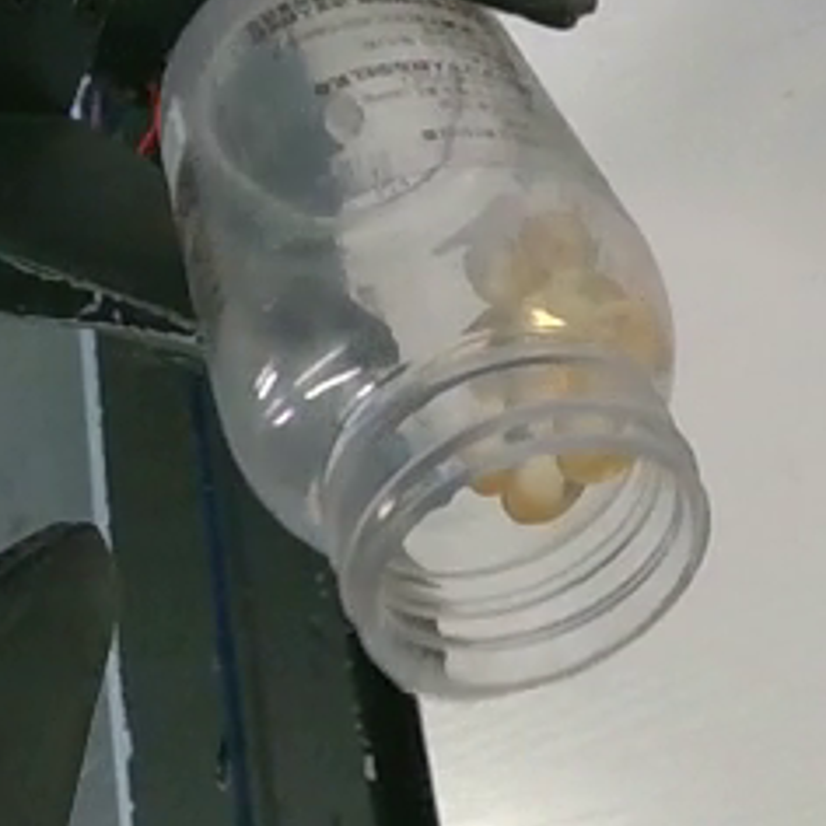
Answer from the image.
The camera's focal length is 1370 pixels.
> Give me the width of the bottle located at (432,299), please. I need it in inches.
1.9 in.
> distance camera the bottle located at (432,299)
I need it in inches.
5.3 in.
